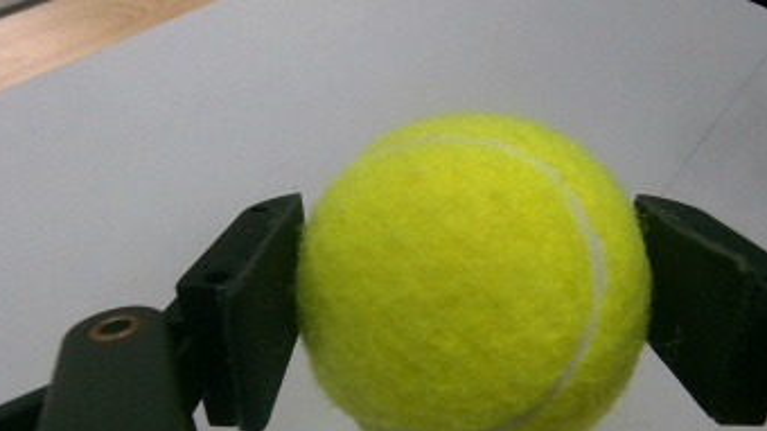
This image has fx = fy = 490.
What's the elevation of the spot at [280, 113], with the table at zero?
Around 0 millimetres.
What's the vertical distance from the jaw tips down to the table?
Around 103 millimetres.
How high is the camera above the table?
Around 190 millimetres.
